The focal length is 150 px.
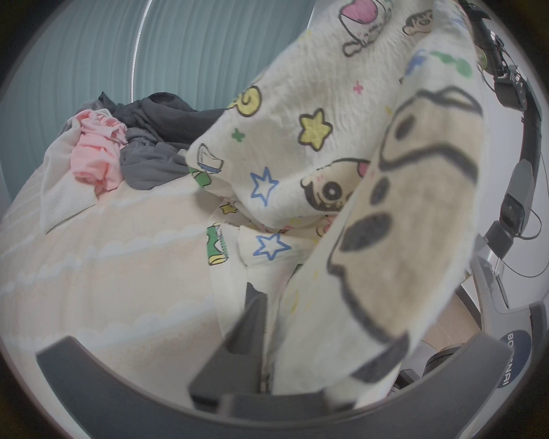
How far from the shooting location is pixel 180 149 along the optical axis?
18.7cm

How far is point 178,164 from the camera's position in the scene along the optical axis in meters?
0.206

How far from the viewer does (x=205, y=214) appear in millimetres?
155

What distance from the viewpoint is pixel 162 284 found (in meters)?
0.088

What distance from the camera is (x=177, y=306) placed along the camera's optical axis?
0.081m

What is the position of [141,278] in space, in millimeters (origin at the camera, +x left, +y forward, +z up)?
(112, 95, -50)

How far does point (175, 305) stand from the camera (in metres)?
0.081

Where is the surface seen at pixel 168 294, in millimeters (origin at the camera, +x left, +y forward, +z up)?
(74, 84, -53)

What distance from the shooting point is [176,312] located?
77 millimetres

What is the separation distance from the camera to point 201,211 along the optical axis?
15.7 cm

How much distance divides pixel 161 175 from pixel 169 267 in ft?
0.531

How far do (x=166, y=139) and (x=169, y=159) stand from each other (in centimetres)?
3.5

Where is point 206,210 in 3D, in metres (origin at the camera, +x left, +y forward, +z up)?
(0.076, 0.159, 0.011)

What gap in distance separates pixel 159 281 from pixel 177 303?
0.076 ft

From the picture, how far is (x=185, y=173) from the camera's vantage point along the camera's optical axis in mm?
210
